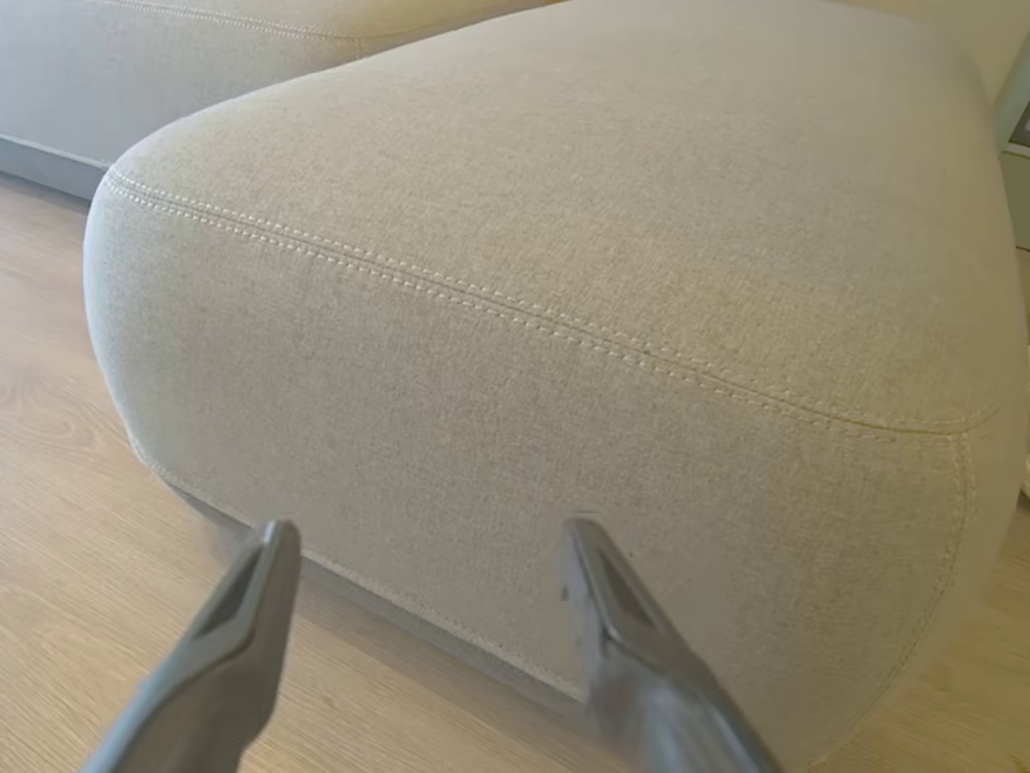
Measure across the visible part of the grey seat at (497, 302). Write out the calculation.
Physical size ~ 51.4 cm
Edges: (95, 196), (1026, 441)
Size in the image = sqrt((1026 - 95)**2 + (441 - 196)**2) = 963 px
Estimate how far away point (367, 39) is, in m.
0.765
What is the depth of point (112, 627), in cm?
56.0
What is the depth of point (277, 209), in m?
0.369
